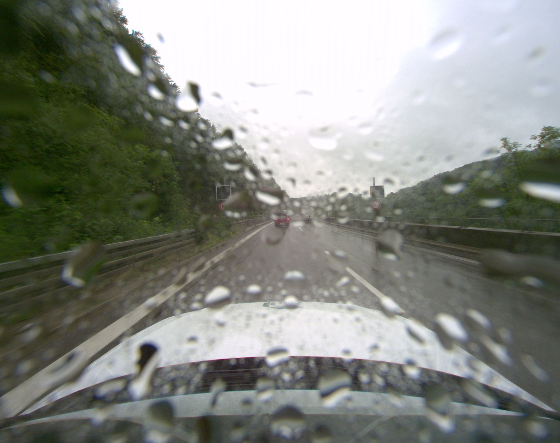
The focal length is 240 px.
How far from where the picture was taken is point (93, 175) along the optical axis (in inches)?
322

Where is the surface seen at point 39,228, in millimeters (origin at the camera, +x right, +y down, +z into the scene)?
(-6446, 164, 6344)

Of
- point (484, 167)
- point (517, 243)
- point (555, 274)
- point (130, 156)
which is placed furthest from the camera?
point (484, 167)

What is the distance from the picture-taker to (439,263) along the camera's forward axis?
23.6ft

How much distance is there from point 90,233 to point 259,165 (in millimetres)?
12597

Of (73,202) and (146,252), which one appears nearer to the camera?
(146,252)

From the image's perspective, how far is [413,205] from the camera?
713 inches

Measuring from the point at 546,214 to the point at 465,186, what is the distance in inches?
215

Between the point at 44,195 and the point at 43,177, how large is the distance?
847mm

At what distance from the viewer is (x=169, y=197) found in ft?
47.7

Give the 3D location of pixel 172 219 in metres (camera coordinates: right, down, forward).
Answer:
(-6.60, -0.14, 14.56)

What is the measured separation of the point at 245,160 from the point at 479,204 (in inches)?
663

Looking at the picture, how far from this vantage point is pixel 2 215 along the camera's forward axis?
5593 mm

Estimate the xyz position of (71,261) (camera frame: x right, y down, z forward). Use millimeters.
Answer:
(-3566, 665, 4080)

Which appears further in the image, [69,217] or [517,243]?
[517,243]

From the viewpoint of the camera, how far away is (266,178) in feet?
58.8

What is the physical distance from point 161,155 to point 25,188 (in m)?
7.30

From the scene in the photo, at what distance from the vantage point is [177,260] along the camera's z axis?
7.59 metres

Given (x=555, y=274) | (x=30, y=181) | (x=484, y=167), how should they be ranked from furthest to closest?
(x=484, y=167)
(x=30, y=181)
(x=555, y=274)

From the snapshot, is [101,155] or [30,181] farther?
[101,155]

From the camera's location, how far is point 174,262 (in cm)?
733

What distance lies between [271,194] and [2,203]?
1394cm

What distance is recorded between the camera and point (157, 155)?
13.5m
